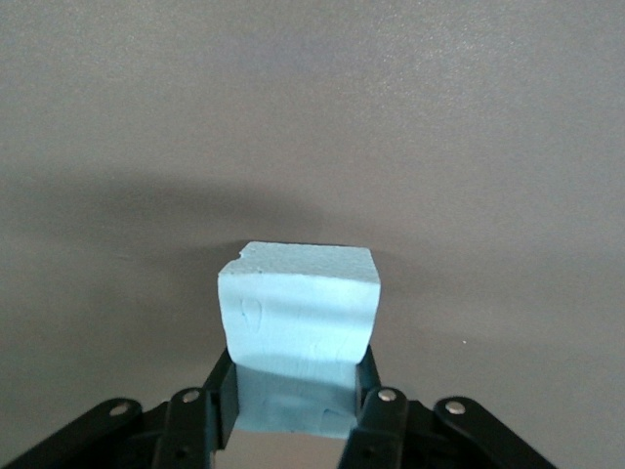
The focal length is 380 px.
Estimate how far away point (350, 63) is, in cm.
18.3
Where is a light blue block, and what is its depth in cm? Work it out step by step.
Position in the image: (298, 303)
Edges: (227, 335), (367, 343)
Span in pixels = sqrt((367 - 227)^2 + (343 - 335)^2) = 140 px
Physical span ≈ 5.1 cm
Depth = focal length * physical span / span in pixels = 380 * 5.1 / 140 = 13.8 cm
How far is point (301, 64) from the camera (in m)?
0.183
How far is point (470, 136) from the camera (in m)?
0.195
